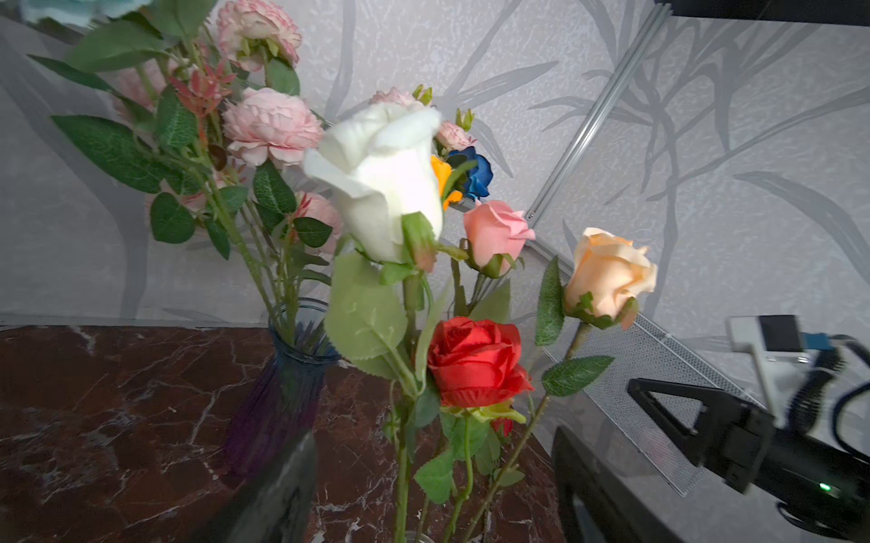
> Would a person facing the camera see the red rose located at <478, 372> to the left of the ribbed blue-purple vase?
yes
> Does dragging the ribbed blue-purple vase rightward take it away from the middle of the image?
no
